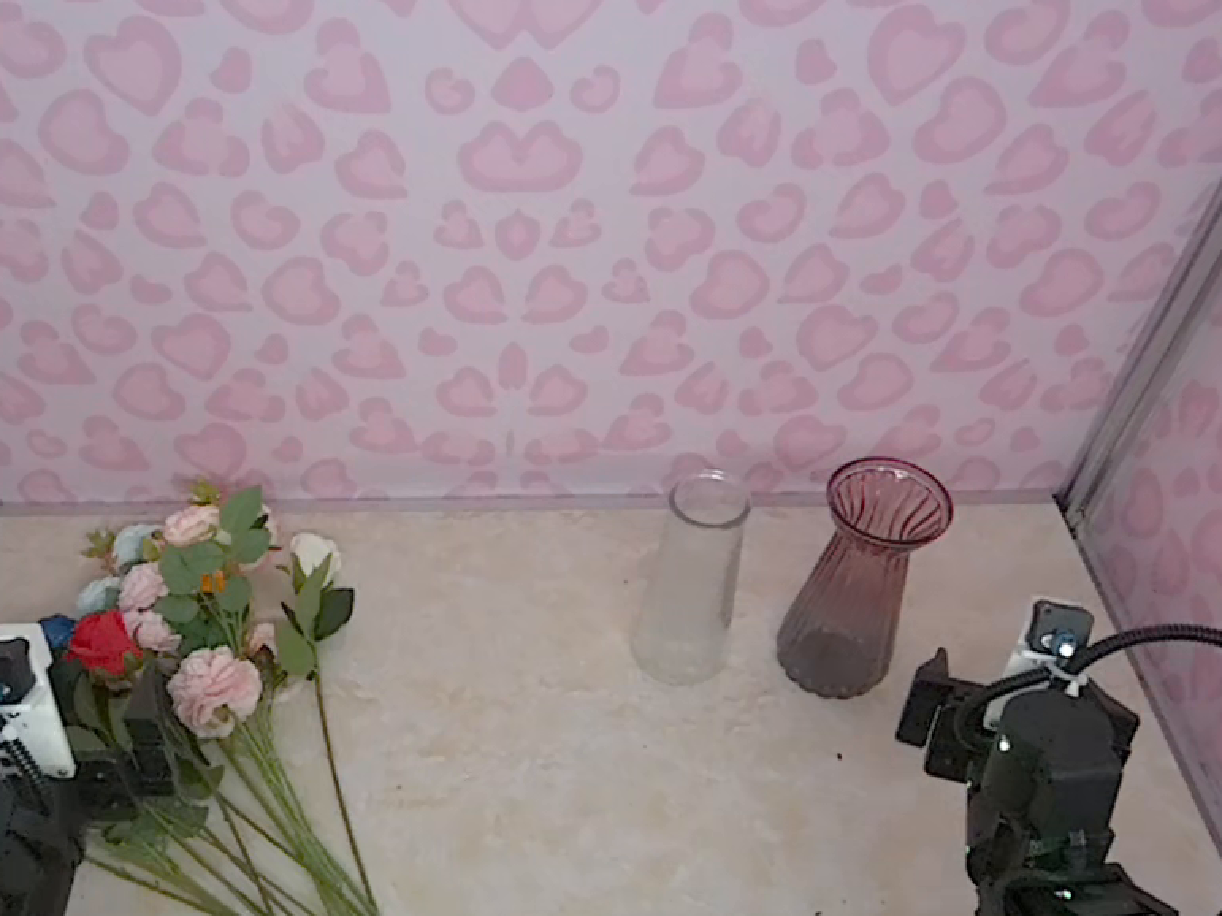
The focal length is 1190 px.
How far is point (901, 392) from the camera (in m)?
1.17
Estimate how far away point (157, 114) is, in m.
0.96
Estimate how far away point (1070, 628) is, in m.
0.73
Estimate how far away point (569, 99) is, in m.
0.95
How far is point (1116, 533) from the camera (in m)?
1.23
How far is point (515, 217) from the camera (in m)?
1.03
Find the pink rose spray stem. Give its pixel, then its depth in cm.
(240, 843), 96.7 cm
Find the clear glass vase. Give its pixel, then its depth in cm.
(680, 628), 109.1 cm
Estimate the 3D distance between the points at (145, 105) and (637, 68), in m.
0.39
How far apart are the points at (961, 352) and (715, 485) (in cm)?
34.0
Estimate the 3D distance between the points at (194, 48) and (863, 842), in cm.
83.5
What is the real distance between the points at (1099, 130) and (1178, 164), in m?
0.08
